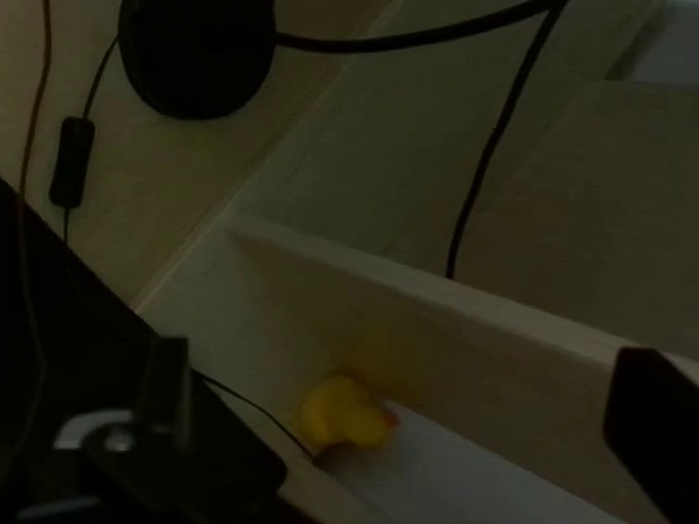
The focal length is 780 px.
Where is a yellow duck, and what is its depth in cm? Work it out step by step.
Pixel: (345, 413)
Edges: (311, 391), (371, 447)
Size in pixels = √((371 − 311)² + (447 − 391)²) = 82 px
Actual size ≈ 7.1 cm
Depth = focal length × actual size ÷ size in pixels = 780 × 7.1 ÷ 82 = 67.5 cm
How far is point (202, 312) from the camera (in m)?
0.609
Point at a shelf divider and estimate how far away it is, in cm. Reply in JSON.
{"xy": [485, 319], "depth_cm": 42.9}
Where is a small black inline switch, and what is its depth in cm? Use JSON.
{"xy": [71, 163], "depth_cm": 51.9}
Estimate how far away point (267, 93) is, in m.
0.603
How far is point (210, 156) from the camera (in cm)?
59.1
